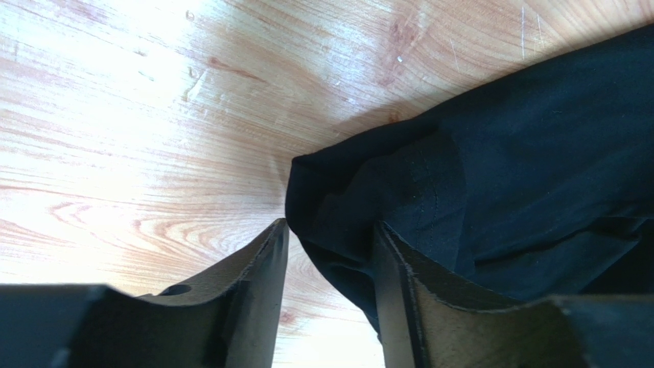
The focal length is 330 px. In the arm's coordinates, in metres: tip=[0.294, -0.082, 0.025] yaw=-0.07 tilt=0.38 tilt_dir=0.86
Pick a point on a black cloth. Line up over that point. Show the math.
Black cloth: at (505, 179)
Spot straight below the gripper: (329, 229)
Gap right in the image: about 0.102 m
Gap up in the image: about 0.003 m
Image right, in the arm's axes = (cos(yaw), sin(yaw)) = (cos(-0.07), sin(-0.07)) = (0.998, -0.070)
Image up, in the arm's axes = (-sin(yaw), cos(yaw)) = (0.070, 0.998)
Move = gap right * image right + gap up * image up = 0.102 * (0.998, -0.070) + 0.003 * (0.070, 0.998) = (0.102, -0.004) m
Goal = tip + move = (0.294, -0.082) + (0.102, -0.004) = (0.396, -0.086) m
Distance to move = sqrt(0.102^2 + (-0.004)^2) = 0.102 m
Already lined up (within 0.02 m)? 0.102 >= 0.02, so no
